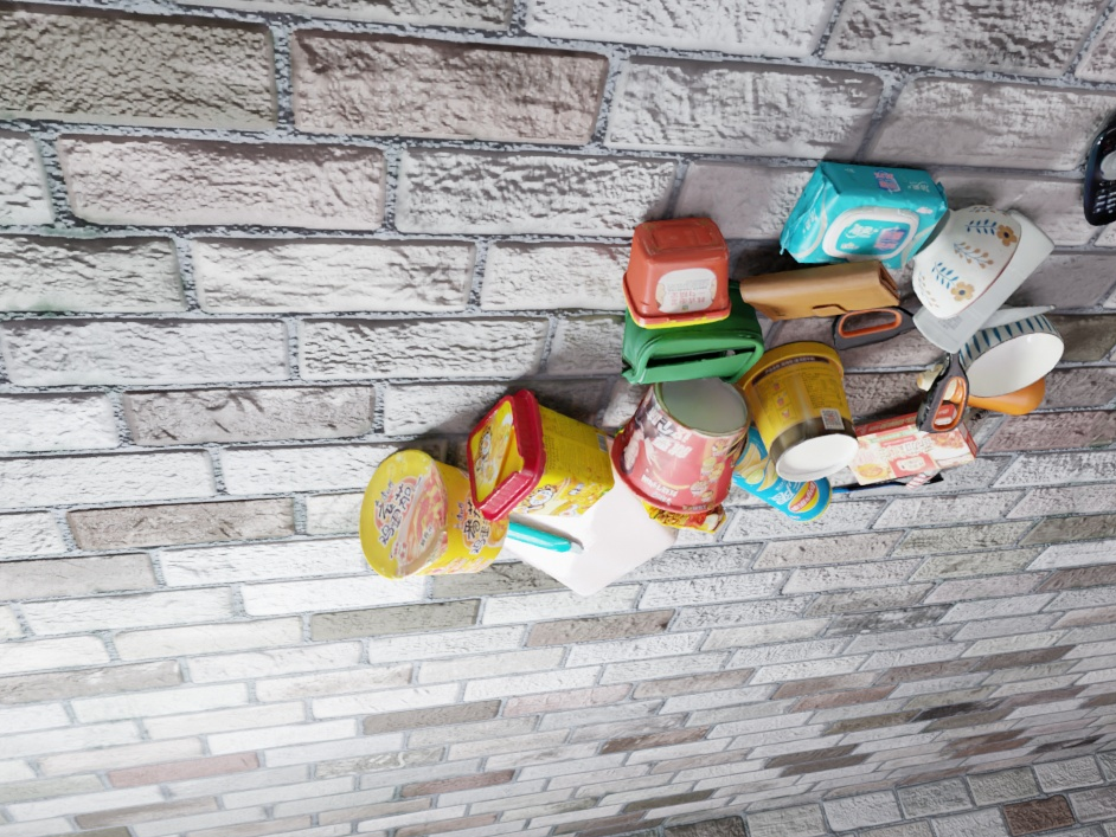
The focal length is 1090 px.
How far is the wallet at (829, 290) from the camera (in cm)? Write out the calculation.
Edge pixels: (744, 301), (893, 279)
Real size ~ 14.3 cm
Size in the image = sqrt((893 - 744)**2 + (301 - 279)**2) = 151 px
Depth = focal length * real size / size in the image = 1090 * 14.3 / 151 = 103.2 cm
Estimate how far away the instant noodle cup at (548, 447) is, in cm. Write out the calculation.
Edge pixels: (466, 455), (610, 455)
Real size ~ 15.0 cm
Size in the image = 610 - 466 = 144 px
Depth = focal length * real size / size in the image = 1090 * 15.0 / 144 = 113.5 cm
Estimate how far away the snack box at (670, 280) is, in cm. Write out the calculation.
Edge pixels: (676, 218), (676, 327)
Real size ~ 9.6 cm
Size in the image = 327 - 218 = 109 px
Depth = focal length * real size / size in the image = 1090 * 9.6 / 109 = 96.0 cm
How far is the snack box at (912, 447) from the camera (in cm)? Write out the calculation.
Edge pixels: (848, 465), (976, 451)
Real size ~ 15.5 cm
Size in the image = sqrt((976 - 848)**2 + (465 - 451)**2) = 129 px
Depth = focal length * real size / size in the image = 1090 * 15.5 / 129 = 131.0 cm
